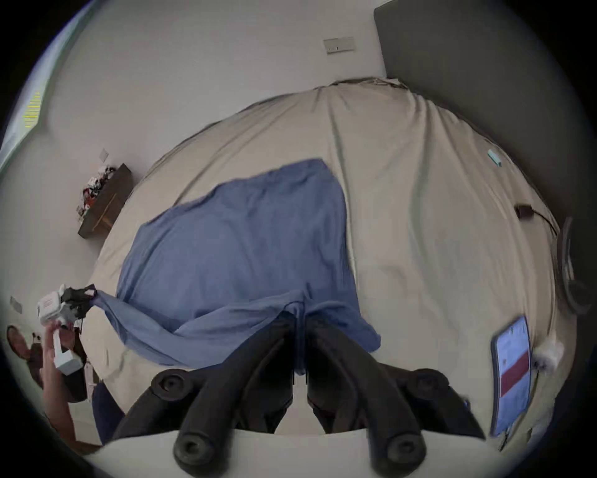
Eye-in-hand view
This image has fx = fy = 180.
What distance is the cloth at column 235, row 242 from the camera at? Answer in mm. From the viewpoint of this photo, the cloth at column 235, row 242 is 287 mm away.
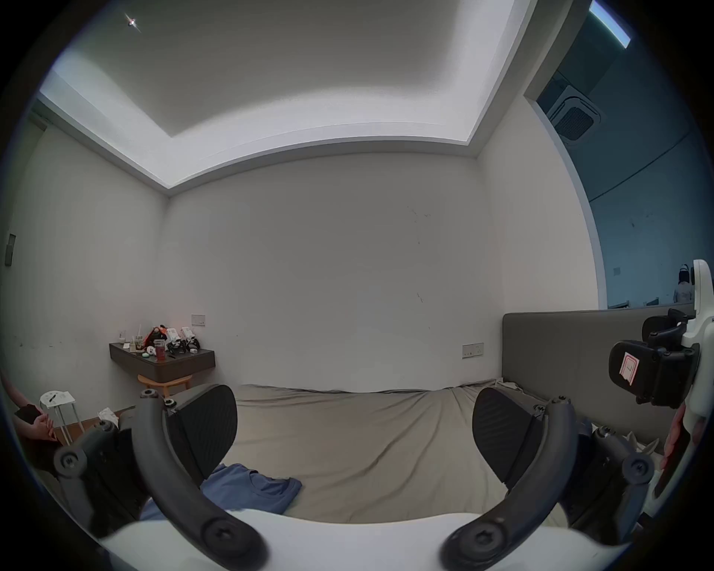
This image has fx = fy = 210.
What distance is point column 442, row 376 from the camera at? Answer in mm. From the viewpoint of this photo, point column 442, row 376 is 1316 mm away.
